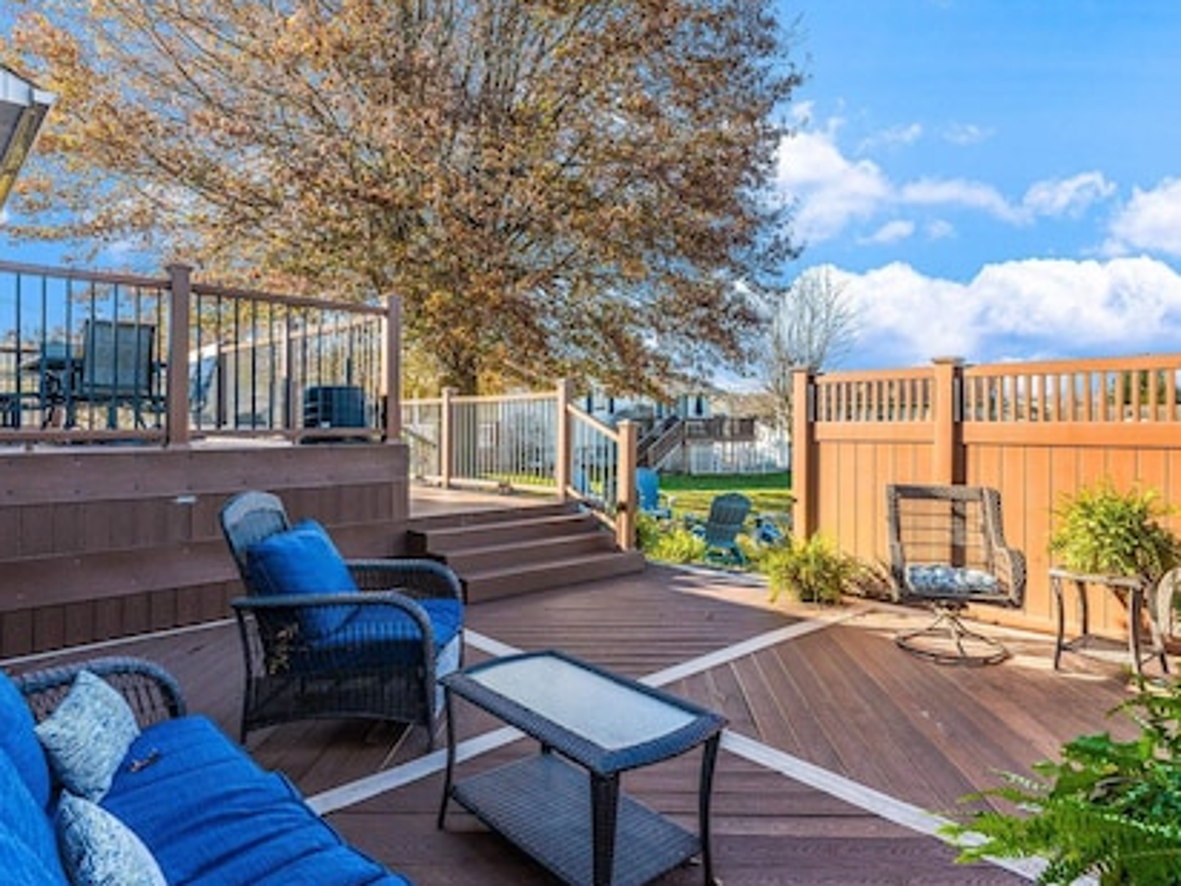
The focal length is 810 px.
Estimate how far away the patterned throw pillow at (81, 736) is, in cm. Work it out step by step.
Edges: (123, 695), (55, 781)
True span ≈ 25.1 cm
Span in pixels = √((123 − 55)² + (781 − 695)²) = 110 px
Depth = focal length × true span ÷ span in pixels = 810 × 25.1 ÷ 110 = 184.8 cm
